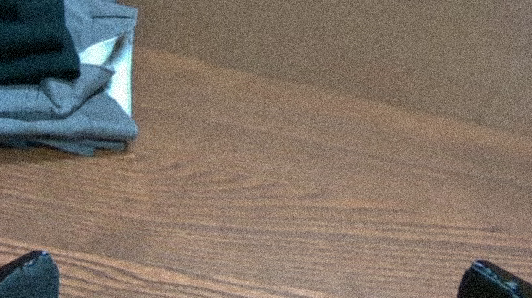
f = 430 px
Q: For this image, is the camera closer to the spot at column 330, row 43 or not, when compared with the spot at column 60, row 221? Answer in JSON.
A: {"answer": false}
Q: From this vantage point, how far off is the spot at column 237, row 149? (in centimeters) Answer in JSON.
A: {"answer_cm": 43.6}
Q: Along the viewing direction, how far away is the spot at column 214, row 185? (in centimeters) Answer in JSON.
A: {"answer_cm": 38.1}
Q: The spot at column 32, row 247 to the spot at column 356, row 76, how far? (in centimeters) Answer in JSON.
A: {"answer_cm": 46.8}
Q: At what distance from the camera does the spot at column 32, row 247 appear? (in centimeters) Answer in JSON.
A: {"answer_cm": 28.3}
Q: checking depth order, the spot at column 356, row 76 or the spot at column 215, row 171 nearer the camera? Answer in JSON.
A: {"answer": "spot at column 215, row 171"}
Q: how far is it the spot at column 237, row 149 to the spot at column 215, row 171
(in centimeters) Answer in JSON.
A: {"answer_cm": 4.7}
